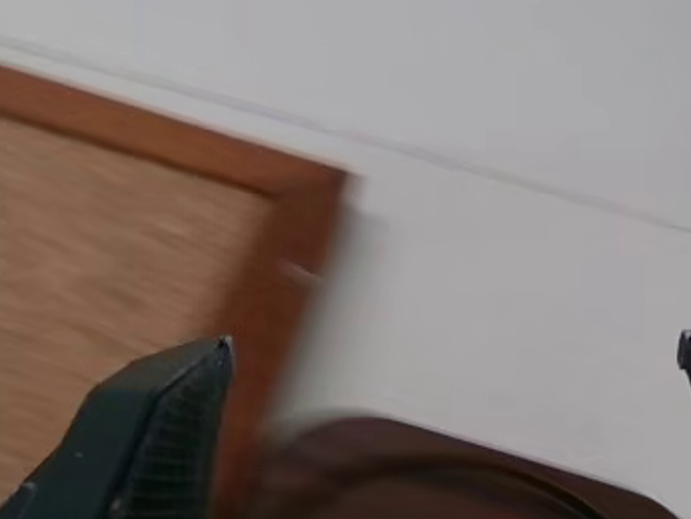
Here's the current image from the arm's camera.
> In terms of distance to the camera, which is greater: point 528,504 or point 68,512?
Point 528,504
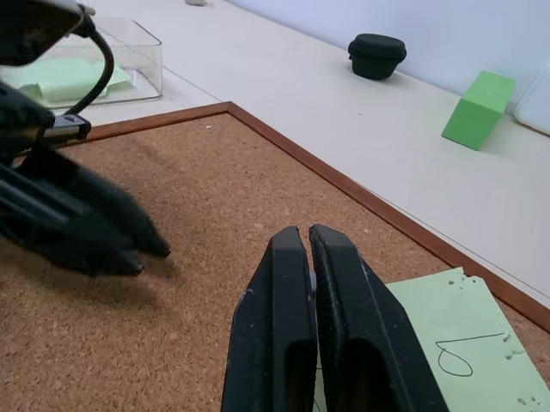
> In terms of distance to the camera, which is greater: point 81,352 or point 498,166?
Point 498,166
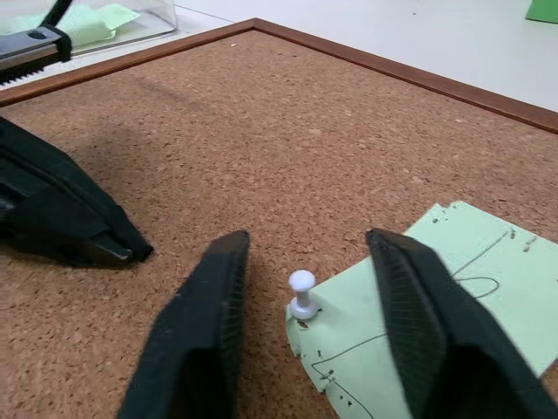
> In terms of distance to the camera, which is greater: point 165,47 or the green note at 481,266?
Point 165,47
